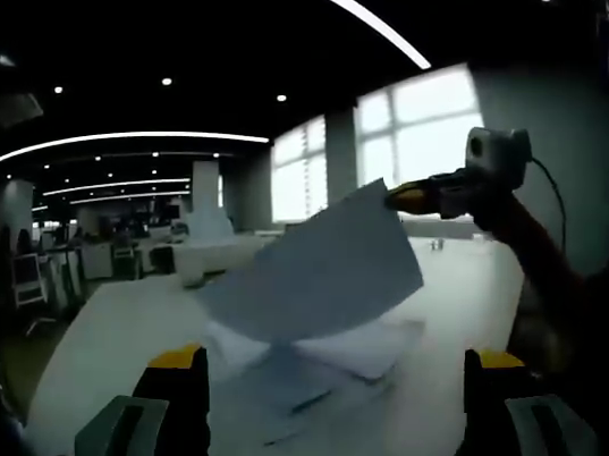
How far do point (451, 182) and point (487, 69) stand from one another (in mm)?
2875

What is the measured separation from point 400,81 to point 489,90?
121.1cm

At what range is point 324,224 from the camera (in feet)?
0.886

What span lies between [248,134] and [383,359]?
15.739ft

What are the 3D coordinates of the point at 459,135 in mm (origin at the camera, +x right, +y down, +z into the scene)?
(1655, -1047, 2070)

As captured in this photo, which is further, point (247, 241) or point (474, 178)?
point (247, 241)

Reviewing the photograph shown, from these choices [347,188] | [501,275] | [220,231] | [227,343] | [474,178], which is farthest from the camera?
[347,188]

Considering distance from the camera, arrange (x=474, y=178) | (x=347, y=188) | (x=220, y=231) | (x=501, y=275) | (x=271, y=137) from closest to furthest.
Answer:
1. (x=474, y=178)
2. (x=501, y=275)
3. (x=220, y=231)
4. (x=347, y=188)
5. (x=271, y=137)

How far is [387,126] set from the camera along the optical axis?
2823 mm

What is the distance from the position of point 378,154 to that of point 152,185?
5.395 m

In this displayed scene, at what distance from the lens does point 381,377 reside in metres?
0.272

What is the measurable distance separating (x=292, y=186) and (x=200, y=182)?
8.454ft

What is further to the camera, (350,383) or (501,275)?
(501,275)

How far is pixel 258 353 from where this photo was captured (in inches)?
14.28

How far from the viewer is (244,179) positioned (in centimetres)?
599.6

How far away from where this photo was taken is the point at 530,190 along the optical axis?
4.849ft

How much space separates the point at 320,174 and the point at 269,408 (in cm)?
382.1

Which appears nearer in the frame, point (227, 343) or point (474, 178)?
point (474, 178)

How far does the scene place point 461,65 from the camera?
6.156 feet

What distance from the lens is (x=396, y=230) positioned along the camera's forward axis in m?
0.280

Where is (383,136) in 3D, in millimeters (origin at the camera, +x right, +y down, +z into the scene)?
(1020, -1223, 2884)

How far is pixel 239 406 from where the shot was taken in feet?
0.747

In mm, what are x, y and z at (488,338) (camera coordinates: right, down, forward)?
(325, 197, 301)
